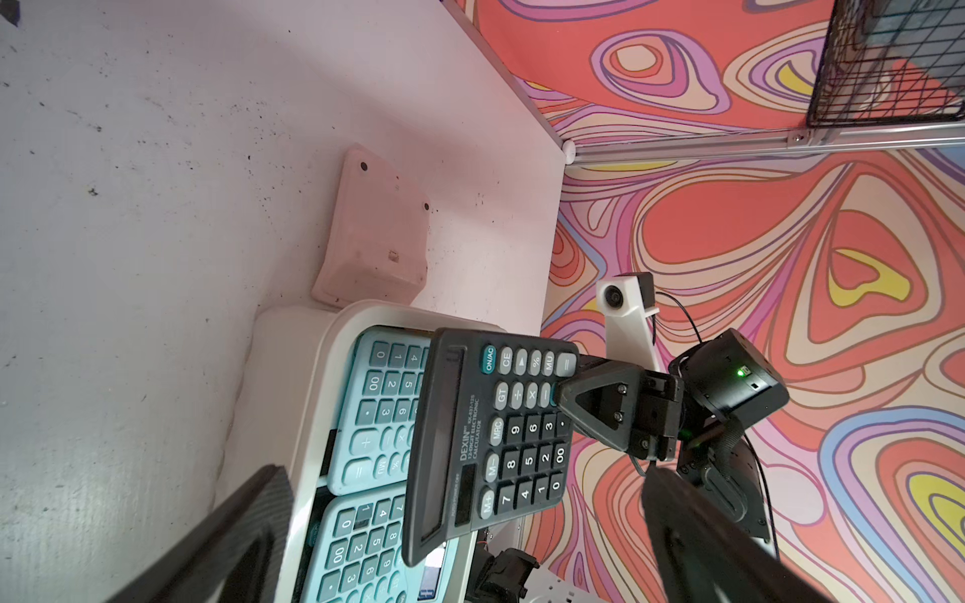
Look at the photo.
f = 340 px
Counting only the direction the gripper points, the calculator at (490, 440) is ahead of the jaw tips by nine centimetres.
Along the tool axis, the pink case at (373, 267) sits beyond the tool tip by twenty-four centimetres.
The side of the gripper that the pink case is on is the left.
